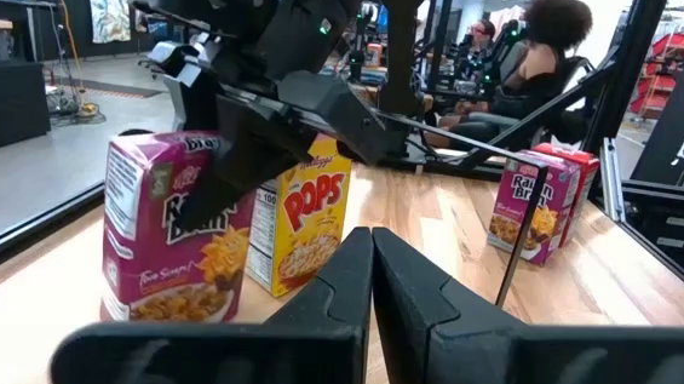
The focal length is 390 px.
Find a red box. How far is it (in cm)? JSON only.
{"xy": [582, 158], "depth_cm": 50.2}
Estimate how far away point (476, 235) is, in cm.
54.8
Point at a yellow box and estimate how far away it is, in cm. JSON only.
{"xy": [297, 227], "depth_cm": 30.2}
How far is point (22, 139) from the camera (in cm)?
311.3
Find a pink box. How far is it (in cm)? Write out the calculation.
Position in the image: (173, 269)
Edges: (105, 224), (249, 229)
Size in pixels = sqrt((249 - 105)^2 + (229 - 224)^2) = 144 px
True size ≈ 8.1 cm
Distance = focal length * true size / size in pixels = 390 * 8.1 / 144 = 21.9 cm
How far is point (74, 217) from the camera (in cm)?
44.4
